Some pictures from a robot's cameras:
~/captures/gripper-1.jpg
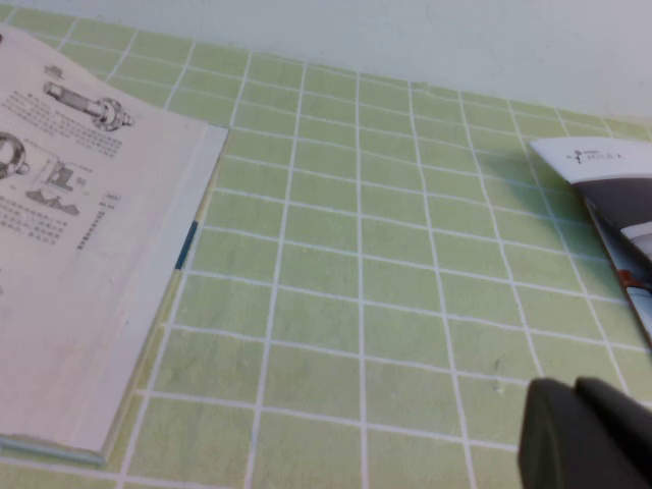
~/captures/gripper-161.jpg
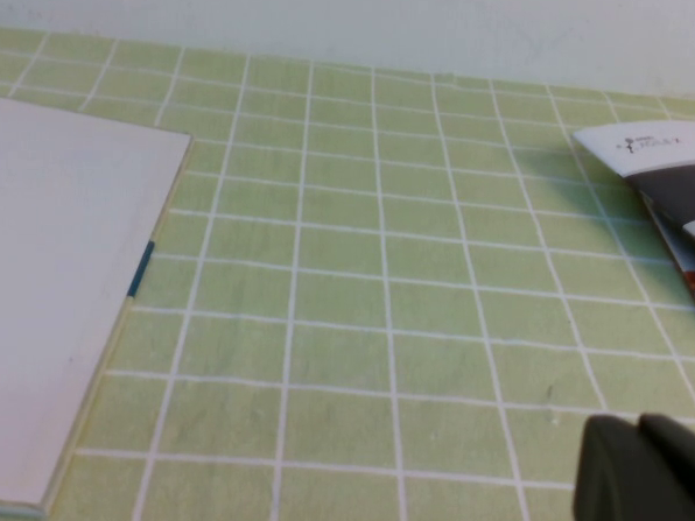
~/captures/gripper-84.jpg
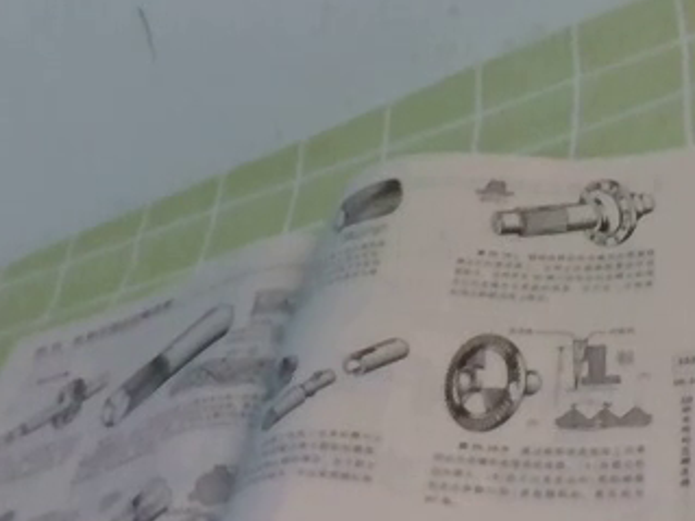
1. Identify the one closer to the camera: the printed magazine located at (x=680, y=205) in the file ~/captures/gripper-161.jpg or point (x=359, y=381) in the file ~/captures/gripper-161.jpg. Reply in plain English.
point (x=359, y=381) in the file ~/captures/gripper-161.jpg
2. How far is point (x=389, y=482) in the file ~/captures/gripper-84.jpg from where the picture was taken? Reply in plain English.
Maybe 379 millimetres.
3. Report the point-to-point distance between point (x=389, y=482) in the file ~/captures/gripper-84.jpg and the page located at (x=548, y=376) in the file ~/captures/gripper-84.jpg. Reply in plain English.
About 60 millimetres apart.
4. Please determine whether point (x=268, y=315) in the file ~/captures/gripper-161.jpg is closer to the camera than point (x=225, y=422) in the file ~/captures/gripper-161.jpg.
No
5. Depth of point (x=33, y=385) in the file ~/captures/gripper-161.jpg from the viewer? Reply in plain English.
Point (x=33, y=385) in the file ~/captures/gripper-161.jpg sits about 279 millimetres away.
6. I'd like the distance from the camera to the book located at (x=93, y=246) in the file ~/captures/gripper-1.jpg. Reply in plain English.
Depth: 317 millimetres.
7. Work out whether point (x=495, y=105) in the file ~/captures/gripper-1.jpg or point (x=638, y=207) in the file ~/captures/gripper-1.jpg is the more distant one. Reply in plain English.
Point (x=495, y=105) in the file ~/captures/gripper-1.jpg is deeper.
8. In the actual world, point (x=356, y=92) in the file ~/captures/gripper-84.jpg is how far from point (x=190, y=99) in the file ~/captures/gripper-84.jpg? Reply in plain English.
Approximately 77 millimetres.
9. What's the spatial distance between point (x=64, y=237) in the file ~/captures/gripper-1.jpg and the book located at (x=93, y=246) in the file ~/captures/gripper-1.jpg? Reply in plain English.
That's roughly 14 millimetres.
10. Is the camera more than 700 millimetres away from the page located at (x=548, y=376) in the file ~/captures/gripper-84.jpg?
No
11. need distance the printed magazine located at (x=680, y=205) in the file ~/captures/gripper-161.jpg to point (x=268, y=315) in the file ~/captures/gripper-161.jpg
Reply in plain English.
They're about 259 millimetres apart.
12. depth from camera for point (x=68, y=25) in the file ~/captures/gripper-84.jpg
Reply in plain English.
583 millimetres.
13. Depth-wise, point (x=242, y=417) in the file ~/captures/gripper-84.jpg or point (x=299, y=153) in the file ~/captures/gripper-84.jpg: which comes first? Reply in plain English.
Point (x=242, y=417) in the file ~/captures/gripper-84.jpg is closest.
